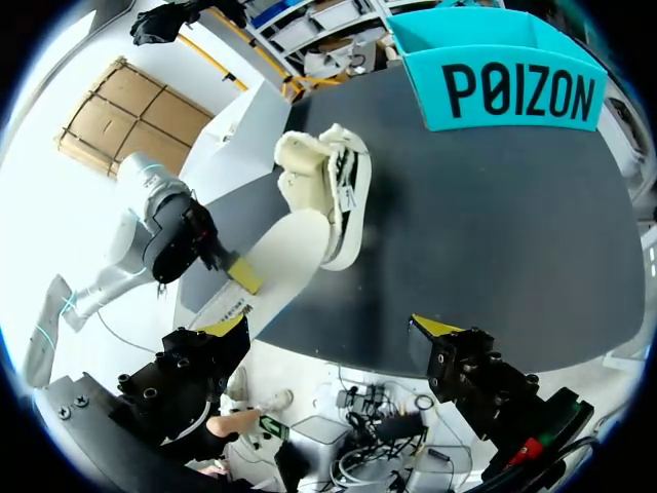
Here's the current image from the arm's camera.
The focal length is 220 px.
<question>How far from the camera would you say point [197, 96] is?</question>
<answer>about 1.23m</answer>
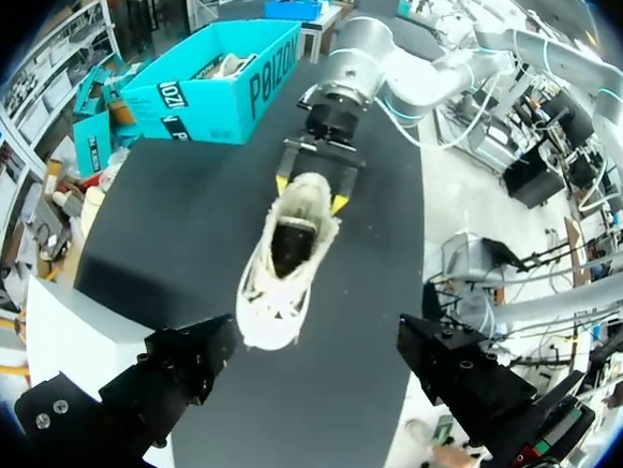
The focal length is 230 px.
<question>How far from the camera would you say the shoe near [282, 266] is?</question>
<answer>about 0.28m</answer>
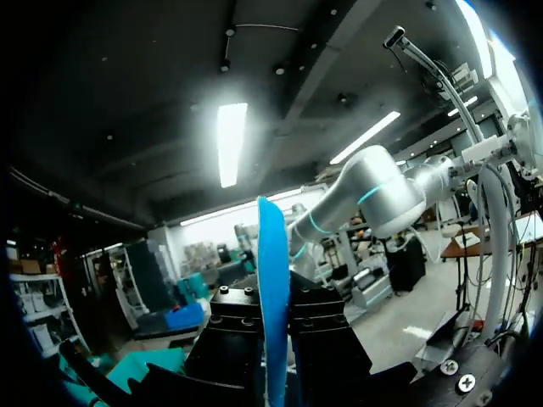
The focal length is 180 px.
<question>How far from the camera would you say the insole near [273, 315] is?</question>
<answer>about 0.08m</answer>
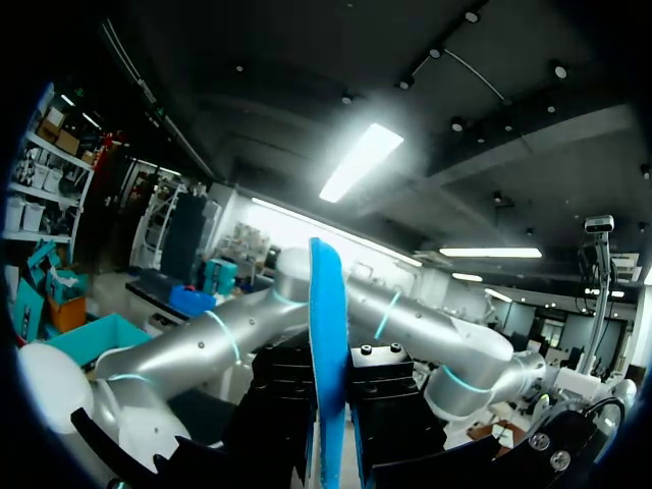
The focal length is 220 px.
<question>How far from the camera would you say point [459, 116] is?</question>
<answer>about 1.59m</answer>
